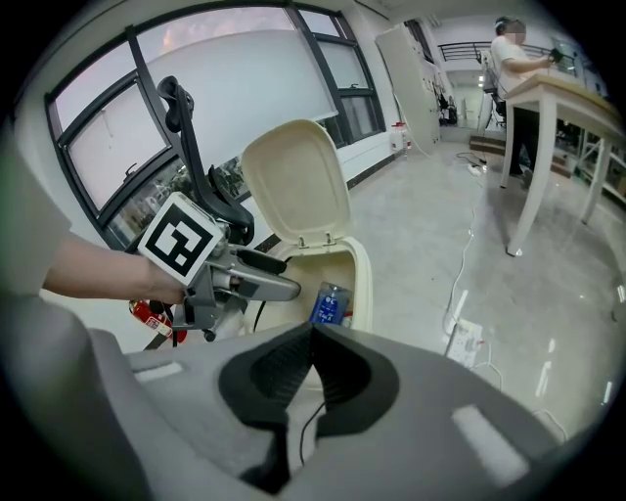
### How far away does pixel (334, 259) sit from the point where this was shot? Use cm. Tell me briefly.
It's 33.6 cm away.

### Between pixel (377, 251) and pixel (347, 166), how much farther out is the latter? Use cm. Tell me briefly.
Pixel (347, 166) is farther by 62.3 cm.

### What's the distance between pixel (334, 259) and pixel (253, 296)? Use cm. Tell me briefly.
roughly 21.0 cm

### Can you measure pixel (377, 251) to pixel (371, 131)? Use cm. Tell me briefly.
approx 233.2 cm

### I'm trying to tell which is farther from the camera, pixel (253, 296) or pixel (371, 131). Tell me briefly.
The farther one is pixel (371, 131).

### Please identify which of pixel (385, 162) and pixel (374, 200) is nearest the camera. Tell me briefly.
That's pixel (374, 200).

